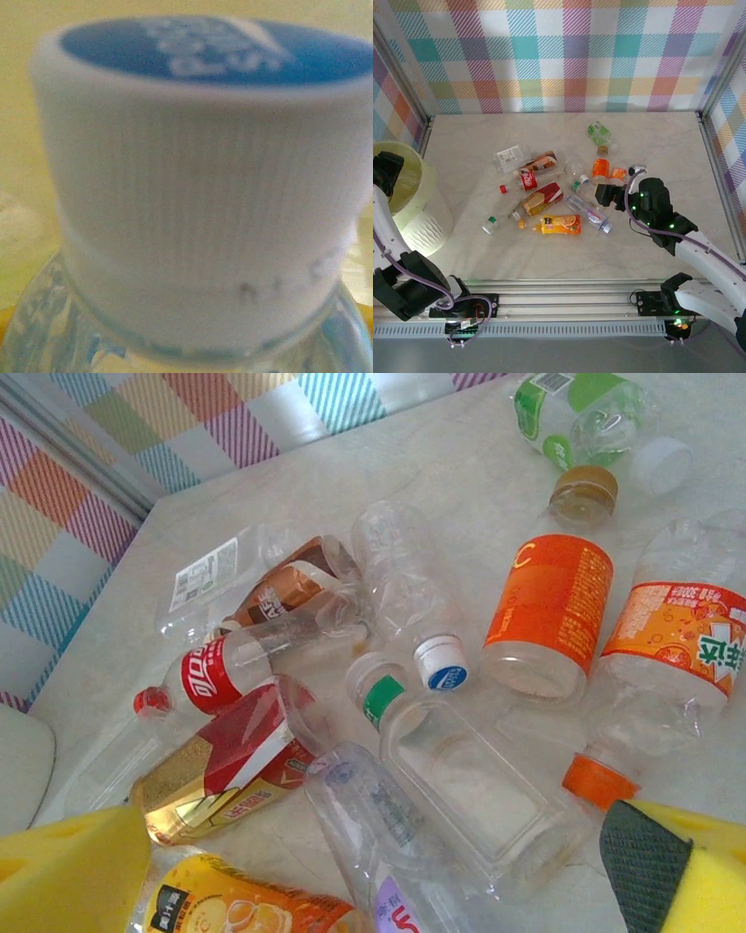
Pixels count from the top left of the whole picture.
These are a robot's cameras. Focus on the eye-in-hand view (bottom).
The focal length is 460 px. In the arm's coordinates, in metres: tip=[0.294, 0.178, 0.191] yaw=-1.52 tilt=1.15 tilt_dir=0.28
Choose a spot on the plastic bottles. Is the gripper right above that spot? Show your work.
Plastic bottles: pixel (467, 782)
Spot straight below the gripper: (546, 920)
Error right in the image ≈ -0.015 m
Error up in the image ≈ 0.055 m
Image right, in the arm's axes = (cos(yaw), sin(yaw)) = (cos(-1.52), sin(-1.52)) = (0.051, -0.999)
Image up, in the arm's axes = (-sin(yaw), cos(yaw)) = (0.999, 0.051)
Move = error right · image right + error up · image up = -0.015 · (0.051, -0.999) + 0.055 · (0.999, 0.051) = (0.054, 0.018) m
Goal = tip + move = (0.294, 0.178) + (0.054, 0.018) = (0.348, 0.196) m
Distance to move = √(0.054² + 0.018²) = 0.057 m
Lined up (within 0.02 m)? 0.057 ≥ 0.02, so no
